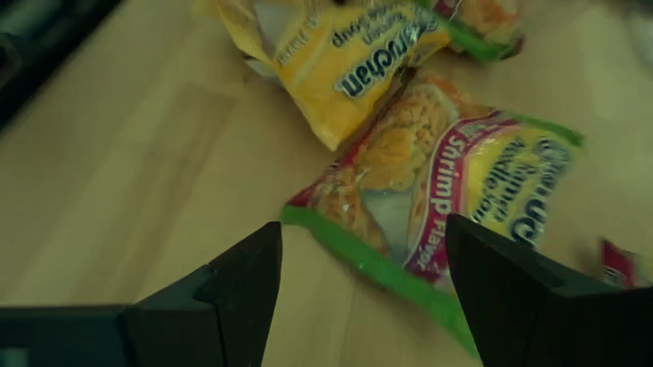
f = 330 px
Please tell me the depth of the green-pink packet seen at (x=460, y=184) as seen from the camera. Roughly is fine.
approx. 15 cm
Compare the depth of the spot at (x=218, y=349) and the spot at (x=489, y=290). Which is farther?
the spot at (x=489, y=290)
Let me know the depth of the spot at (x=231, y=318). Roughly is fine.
approx. 7 cm
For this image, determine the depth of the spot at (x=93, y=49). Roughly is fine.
approx. 19 cm
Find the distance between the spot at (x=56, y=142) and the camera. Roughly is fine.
approx. 16 cm
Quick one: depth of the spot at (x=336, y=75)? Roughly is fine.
approx. 18 cm
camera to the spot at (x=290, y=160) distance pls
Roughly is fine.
approx. 19 cm
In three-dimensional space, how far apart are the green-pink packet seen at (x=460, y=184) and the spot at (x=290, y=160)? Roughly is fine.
approx. 9 cm
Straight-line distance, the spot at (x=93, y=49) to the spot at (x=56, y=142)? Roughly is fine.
approx. 6 cm
